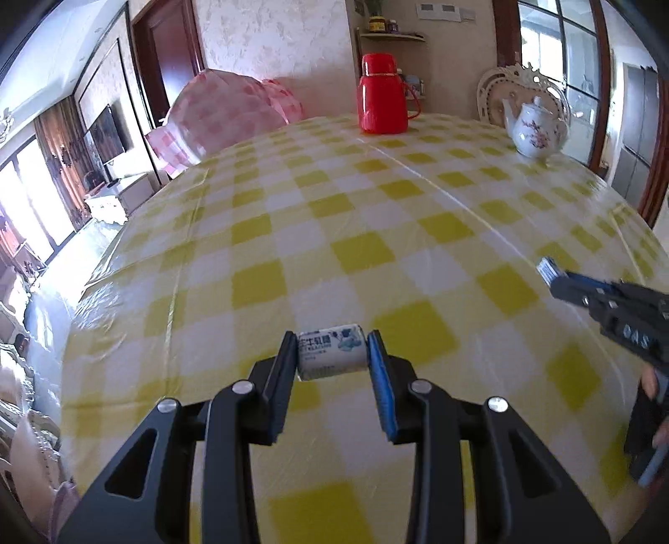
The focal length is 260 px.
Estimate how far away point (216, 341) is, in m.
0.21
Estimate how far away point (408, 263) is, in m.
0.26
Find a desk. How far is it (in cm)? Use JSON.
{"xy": [359, 250], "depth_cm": 27.7}
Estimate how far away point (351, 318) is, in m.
0.22
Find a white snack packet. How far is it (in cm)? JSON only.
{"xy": [330, 350], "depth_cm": 11.8}
